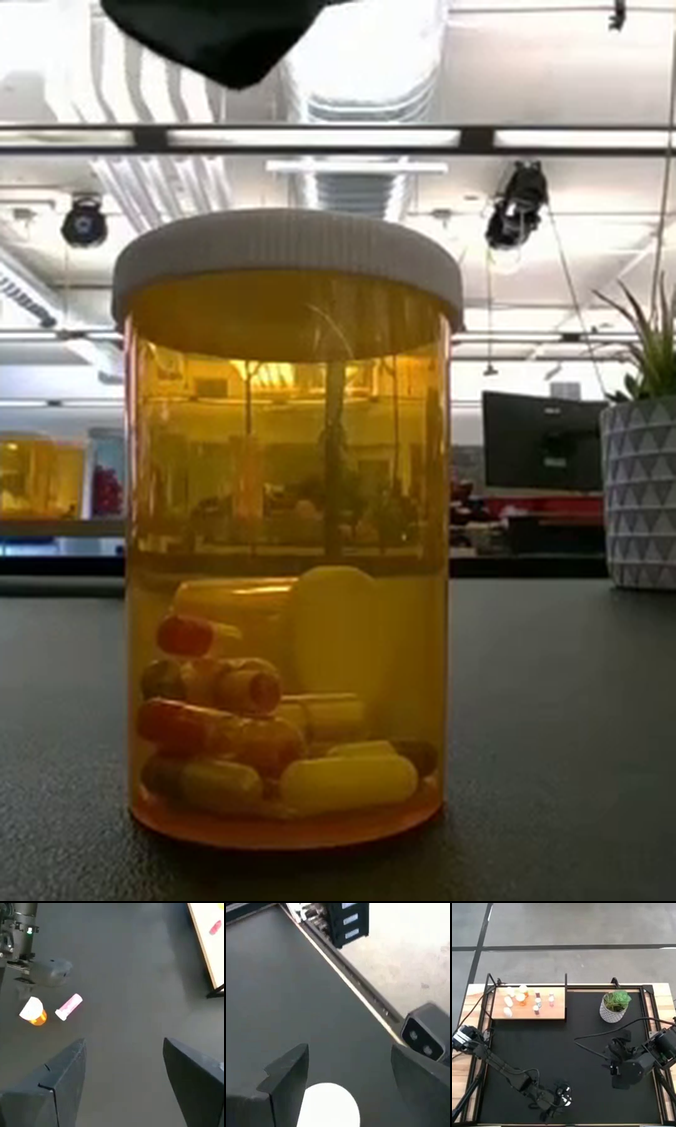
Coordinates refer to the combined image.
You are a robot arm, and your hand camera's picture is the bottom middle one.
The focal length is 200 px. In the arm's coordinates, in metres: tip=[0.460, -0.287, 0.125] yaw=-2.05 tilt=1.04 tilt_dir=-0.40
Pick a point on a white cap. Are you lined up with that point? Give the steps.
White cap: pixel (329, 1103)
Going straight down, the gripper lands at: (356, 1106)
Offset right in the picture ≈ -0.017 m
Offset up in the picture ≈ -0.015 m
Picture right, in the arm's axes = (cos(yaw), sin(yaw)) = (cos(-2.05), sin(-2.05)) = (-0.461, -0.887)
Picture up, in the arm's axes = (-sin(yaw), cos(yaw)) = (0.887, -0.461)
Move = offset right × picture right + offset up × picture up = -0.017 × (-0.461, -0.887) + (-0.015) × (0.887, -0.461) = (-0.005, 0.022) m
Goal = tip + move = (0.460, -0.287) + (-0.005, 0.022) = (0.455, -0.265) m
Distance to move = √((-0.005)² + 0.022²) = 0.023 m
Lined up (within 0.02 m)? 0.023 ≥ 0.02, so no
